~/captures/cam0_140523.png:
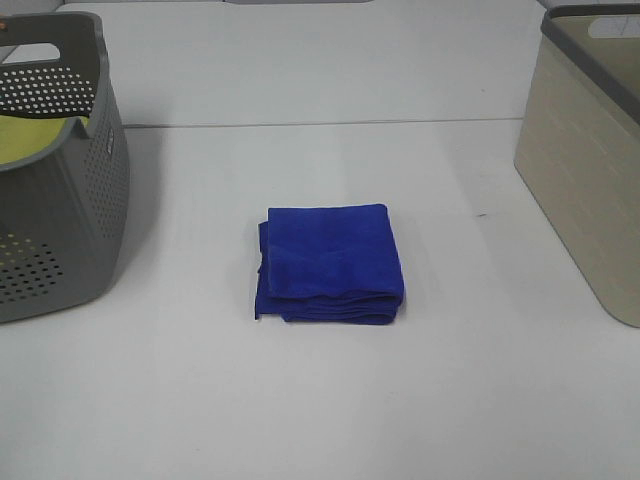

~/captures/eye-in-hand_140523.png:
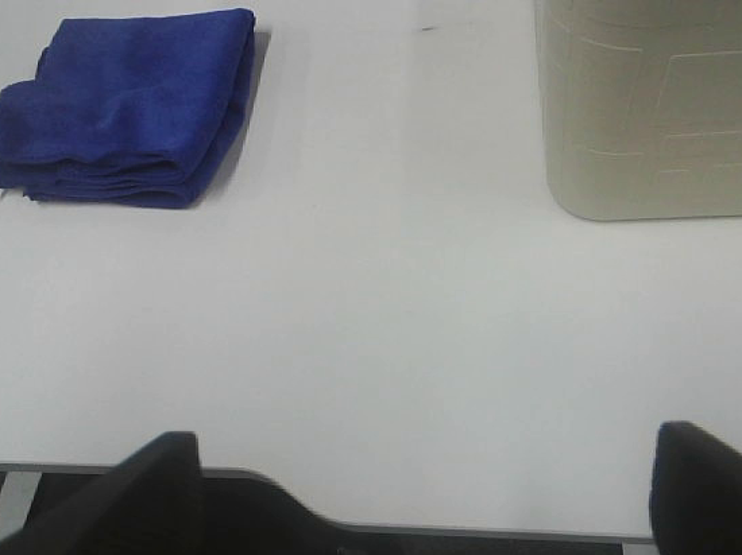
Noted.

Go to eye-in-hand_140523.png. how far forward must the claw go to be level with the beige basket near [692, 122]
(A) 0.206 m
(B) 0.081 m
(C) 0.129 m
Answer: (A) 0.206 m
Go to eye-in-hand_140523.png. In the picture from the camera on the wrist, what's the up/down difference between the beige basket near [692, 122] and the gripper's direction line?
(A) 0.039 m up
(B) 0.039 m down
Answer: (A) 0.039 m up
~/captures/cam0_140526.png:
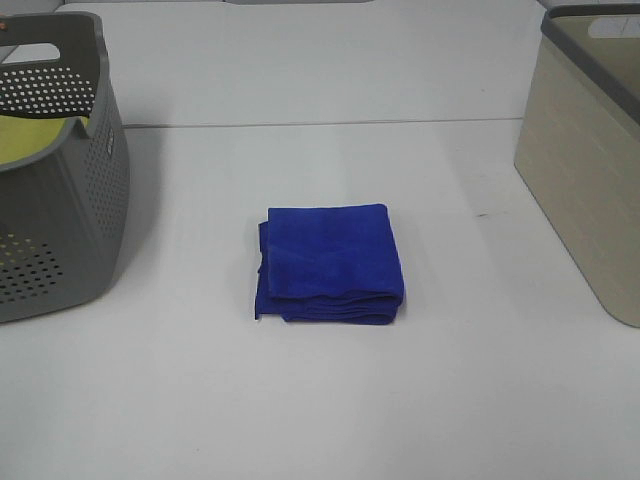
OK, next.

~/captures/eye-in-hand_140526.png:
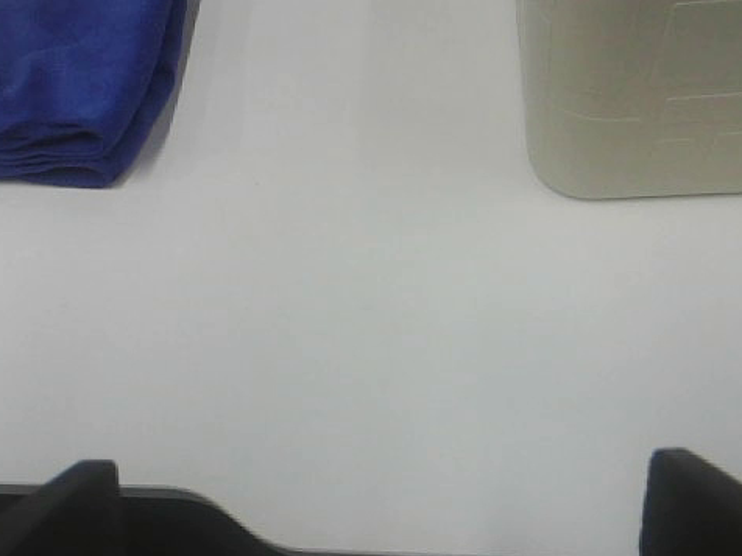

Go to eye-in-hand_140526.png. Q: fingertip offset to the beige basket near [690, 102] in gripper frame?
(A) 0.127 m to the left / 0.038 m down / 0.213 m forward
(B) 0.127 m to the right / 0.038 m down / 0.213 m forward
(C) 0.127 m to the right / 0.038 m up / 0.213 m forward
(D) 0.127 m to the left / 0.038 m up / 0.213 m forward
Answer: (C) 0.127 m to the right / 0.038 m up / 0.213 m forward
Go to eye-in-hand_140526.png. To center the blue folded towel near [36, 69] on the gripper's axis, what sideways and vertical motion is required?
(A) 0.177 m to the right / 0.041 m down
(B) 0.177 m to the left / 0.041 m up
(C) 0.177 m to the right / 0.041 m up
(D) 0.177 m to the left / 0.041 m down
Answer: (B) 0.177 m to the left / 0.041 m up
